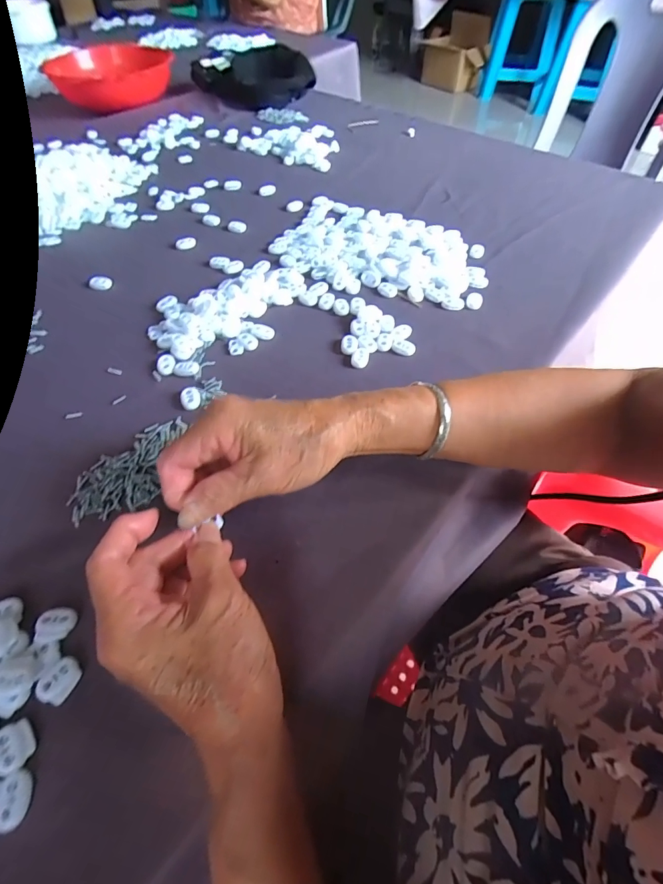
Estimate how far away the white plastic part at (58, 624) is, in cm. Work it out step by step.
Opposite edges: (34, 626), (75, 626)
Physical size: about 2.5 cm
Size in the image = 75 - 34 = 41 px
Focal length: about 410 px
Distance from the camera = focal length * physical size / size in the image = 410 * 2.5 / 41 = 25.0 cm
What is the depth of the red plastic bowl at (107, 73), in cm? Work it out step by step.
Opposite edges: (41, 68), (171, 68)
Physical size: about 25.4 cm
Size in the image = 171 - 41 = 130 px
Distance from the camera = focal length * physical size / size in the image = 410 * 25.4 / 130 = 80.1 cm
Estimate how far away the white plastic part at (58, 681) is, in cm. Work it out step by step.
Opposite edges: (76, 660), (41, 703)
Physical size: about 3.1 cm
Size in the image = sqrt((76 - 41)^2 + (703 - 660)^2) = 55 px
Distance from the camera = focal length * physical size / size in the image = 410 * 3.1 / 55 = 23.1 cm
